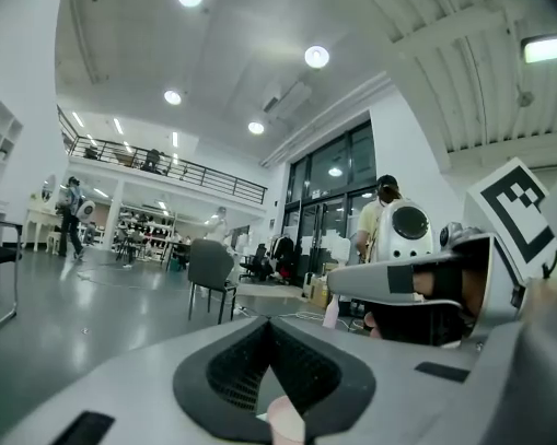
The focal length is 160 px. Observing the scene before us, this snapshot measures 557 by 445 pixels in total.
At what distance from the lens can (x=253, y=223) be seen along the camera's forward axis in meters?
7.37

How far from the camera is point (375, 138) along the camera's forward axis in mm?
3202

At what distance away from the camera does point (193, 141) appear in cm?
625.5

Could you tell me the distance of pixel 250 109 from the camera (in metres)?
5.32

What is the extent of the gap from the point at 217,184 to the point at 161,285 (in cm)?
462.7

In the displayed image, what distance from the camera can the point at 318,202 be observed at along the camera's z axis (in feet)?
15.40

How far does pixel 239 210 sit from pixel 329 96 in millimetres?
4873

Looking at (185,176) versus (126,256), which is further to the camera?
(185,176)

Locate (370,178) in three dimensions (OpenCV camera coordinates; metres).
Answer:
(2.020, -0.983, 3.410)

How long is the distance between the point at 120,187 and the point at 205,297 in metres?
4.80

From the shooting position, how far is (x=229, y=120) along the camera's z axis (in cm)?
582.5

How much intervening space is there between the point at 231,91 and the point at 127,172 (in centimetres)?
425.9

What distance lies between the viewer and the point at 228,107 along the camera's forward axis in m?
5.24

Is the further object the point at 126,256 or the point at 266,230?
the point at 266,230

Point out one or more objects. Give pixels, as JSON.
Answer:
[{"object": "cup", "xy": [288, 433]}]

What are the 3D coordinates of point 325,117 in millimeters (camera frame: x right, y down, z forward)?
(1354, -2993, 4299)

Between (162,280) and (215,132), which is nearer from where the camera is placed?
(162,280)

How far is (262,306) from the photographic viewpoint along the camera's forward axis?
2.25 m
